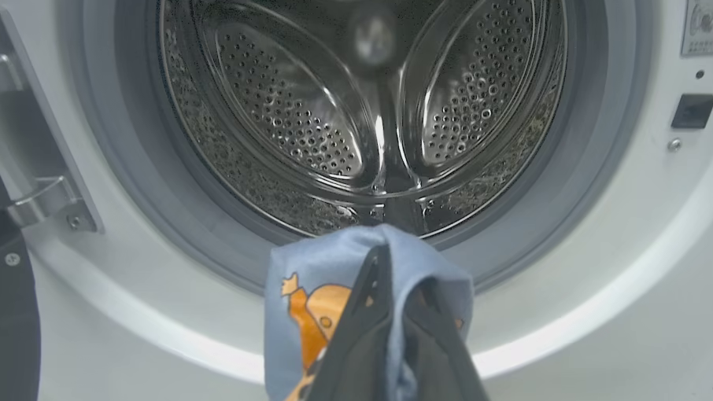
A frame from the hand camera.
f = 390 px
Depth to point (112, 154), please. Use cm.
26.1cm
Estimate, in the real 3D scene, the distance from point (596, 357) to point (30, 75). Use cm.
45.8cm
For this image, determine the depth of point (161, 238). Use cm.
30.1cm
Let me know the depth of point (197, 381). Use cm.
36.1cm
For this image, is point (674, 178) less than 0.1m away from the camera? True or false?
False
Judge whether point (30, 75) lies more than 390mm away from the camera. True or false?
False
